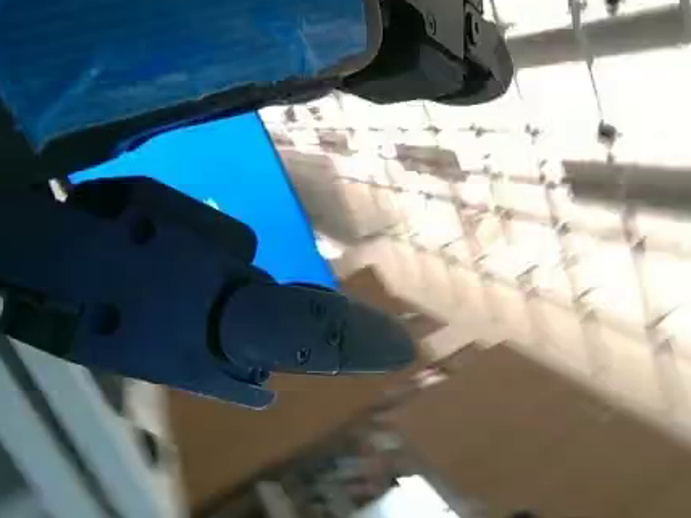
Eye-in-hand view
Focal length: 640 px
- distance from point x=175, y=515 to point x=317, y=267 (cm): 52.1
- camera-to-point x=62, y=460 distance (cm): 102.6
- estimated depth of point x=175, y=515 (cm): 116.5
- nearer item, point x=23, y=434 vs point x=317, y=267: point x=23, y=434
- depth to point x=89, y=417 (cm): 101.2
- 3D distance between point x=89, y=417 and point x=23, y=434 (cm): 9.8
